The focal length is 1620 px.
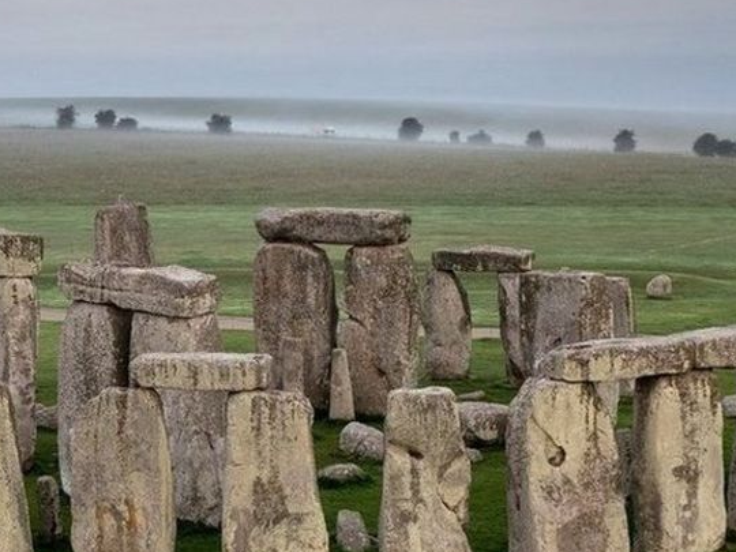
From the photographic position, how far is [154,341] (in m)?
18.9

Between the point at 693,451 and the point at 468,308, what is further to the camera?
the point at 468,308

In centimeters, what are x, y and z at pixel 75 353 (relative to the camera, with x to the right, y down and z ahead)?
(-361, 96, 1988)

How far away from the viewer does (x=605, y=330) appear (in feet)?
79.1

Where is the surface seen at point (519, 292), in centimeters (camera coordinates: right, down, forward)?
(249, 27, 2693)

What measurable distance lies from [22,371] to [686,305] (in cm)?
1963

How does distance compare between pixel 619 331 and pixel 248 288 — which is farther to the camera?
pixel 248 288

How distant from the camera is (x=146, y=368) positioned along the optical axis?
1588cm

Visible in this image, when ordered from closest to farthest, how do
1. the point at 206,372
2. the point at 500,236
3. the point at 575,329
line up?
the point at 206,372 < the point at 575,329 < the point at 500,236

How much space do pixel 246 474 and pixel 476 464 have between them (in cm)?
603

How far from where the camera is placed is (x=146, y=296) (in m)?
19.0

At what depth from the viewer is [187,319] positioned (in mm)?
18640

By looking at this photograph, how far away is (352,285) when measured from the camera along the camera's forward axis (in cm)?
2539

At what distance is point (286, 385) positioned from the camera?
24742 mm

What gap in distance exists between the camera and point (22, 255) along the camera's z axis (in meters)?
21.1

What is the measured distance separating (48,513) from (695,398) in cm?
701

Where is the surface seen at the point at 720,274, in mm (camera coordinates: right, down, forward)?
(9354, -34, 43865)

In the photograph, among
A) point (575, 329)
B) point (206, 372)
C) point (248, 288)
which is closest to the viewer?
point (206, 372)

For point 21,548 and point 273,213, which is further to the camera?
point 273,213

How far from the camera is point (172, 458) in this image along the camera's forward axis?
18961 millimetres

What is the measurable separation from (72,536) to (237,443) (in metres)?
2.05

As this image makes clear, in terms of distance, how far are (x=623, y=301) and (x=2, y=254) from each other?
10663mm

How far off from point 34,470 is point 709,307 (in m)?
19.5
